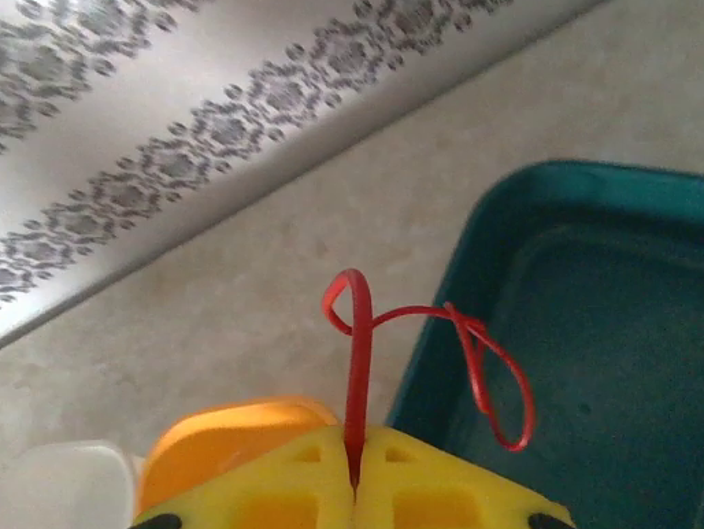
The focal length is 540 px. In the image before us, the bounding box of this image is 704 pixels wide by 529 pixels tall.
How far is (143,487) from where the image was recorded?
1.174 feet

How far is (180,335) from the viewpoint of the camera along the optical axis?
48.8cm

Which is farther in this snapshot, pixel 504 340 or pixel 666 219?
pixel 504 340

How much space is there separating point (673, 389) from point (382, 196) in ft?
0.80

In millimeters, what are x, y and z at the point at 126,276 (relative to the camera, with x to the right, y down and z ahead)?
(-235, 12, 558)

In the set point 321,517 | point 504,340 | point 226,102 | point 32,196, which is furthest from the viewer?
point 32,196

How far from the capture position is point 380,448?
82mm

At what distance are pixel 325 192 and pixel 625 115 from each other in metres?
0.24

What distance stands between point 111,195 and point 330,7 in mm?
259

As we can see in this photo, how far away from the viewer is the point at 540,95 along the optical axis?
40.5 cm

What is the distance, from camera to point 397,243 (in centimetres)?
41.4

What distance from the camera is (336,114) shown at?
18.24 inches

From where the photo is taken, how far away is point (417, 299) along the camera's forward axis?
38.9cm

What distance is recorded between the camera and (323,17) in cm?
38.7

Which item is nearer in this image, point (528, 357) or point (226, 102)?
point (528, 357)

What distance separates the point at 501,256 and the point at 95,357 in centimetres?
40.9

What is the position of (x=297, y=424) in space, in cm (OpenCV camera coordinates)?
(-3.7, 11.0, 37.3)

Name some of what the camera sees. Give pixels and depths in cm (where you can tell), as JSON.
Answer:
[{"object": "single red wire", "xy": [359, 373]}, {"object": "teal tray", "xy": [675, 332], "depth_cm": 29.9}]
